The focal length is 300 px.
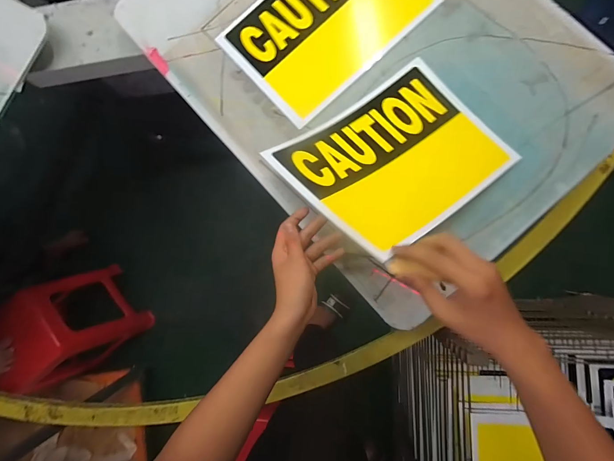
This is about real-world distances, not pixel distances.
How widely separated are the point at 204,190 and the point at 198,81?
134.5cm

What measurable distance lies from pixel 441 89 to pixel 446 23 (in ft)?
0.40

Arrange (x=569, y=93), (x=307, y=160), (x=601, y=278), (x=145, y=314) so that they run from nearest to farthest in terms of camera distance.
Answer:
1. (x=307, y=160)
2. (x=569, y=93)
3. (x=145, y=314)
4. (x=601, y=278)

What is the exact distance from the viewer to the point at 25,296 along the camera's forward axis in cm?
99.4

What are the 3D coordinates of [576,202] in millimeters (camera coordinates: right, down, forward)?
(552, -59, 641)

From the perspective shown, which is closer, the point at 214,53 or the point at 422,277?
the point at 422,277

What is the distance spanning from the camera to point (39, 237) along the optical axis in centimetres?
113.1

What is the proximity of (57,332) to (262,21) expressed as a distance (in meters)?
1.08

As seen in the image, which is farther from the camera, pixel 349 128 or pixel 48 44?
pixel 48 44

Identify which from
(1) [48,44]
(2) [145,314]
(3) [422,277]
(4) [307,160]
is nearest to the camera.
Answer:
(3) [422,277]

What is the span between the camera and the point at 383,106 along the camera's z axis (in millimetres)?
535

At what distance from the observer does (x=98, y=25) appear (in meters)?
0.63

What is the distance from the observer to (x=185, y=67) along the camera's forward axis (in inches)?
22.02

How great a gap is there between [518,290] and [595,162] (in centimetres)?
82.5

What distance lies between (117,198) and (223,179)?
61.2 cm

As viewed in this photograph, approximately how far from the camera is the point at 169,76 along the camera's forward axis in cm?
55.9

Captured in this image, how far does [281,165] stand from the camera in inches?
17.90

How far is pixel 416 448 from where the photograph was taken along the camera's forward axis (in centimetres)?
94.1

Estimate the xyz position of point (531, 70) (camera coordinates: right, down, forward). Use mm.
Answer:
(383, -275, 522)

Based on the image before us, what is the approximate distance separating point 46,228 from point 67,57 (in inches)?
31.52

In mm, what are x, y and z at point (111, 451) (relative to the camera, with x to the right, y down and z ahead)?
(-764, 858, 1162)

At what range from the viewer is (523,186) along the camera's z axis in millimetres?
522

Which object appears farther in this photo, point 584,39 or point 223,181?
point 223,181
